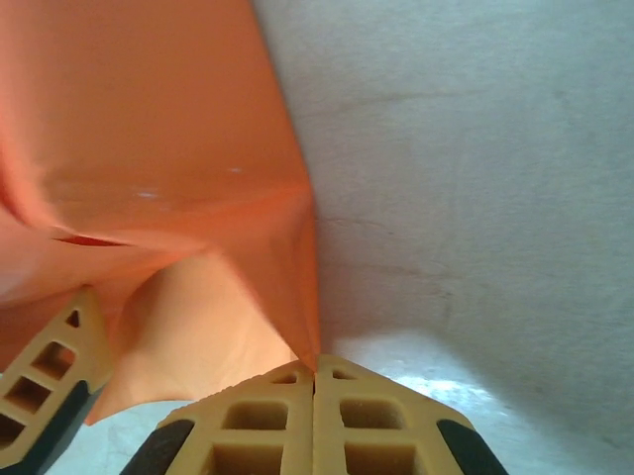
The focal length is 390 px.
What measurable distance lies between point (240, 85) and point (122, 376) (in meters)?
0.160

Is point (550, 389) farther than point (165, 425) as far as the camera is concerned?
Yes

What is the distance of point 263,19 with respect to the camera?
0.118 metres

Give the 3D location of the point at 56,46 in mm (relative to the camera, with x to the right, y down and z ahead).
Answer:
(-61, -45, 91)

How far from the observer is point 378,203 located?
0.104m

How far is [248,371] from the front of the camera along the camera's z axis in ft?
0.486

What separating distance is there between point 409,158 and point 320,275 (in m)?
0.045

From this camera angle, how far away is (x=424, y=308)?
0.101 meters

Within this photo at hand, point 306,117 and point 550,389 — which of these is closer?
point 550,389

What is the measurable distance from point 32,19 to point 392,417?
0.116m

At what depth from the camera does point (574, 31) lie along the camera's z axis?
73 mm

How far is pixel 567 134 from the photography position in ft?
0.250

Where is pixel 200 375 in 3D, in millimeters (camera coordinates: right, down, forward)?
(-49, 61, 168)

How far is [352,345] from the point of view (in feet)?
0.383

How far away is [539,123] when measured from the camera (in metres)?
0.079

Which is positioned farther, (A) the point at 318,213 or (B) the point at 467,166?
(A) the point at 318,213

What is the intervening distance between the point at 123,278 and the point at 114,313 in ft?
0.097

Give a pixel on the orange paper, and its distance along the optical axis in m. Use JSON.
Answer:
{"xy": [149, 148], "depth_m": 0.099}
